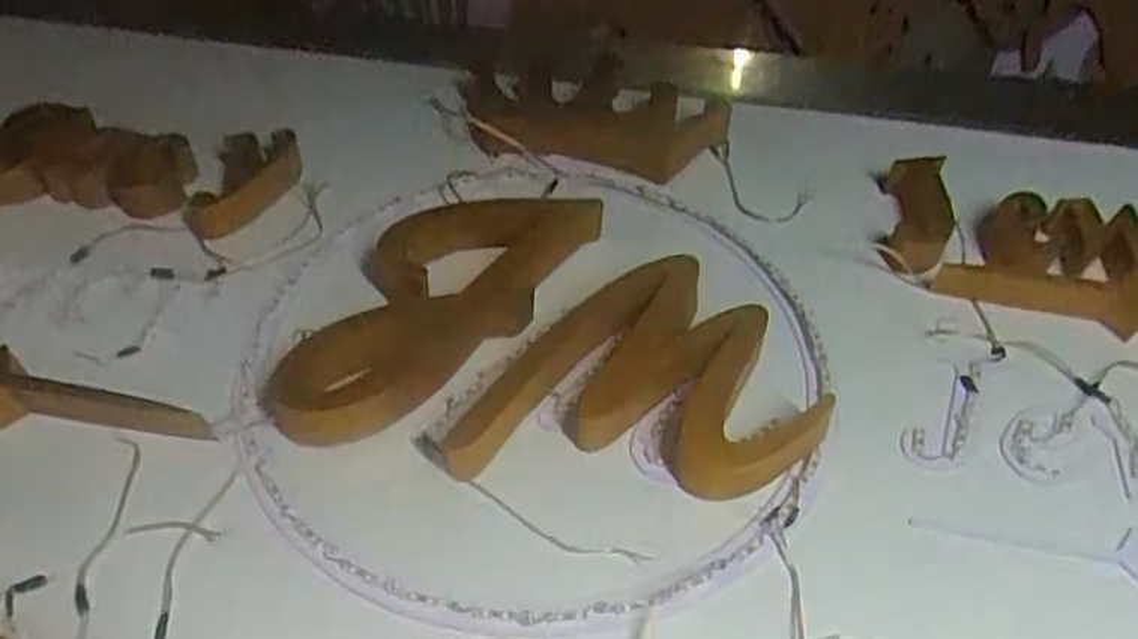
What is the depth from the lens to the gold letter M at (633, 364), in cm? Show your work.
Edges: (434, 443), (821, 443)
Real size across the view ≈ 30.8 cm
Size in pixels = 821 − 434 = 387 px
Focal length ≈ 880 px
Depth = focal length × real size ÷ size in pixels = 880 × 30.8 ÷ 387 = 70.0 cm
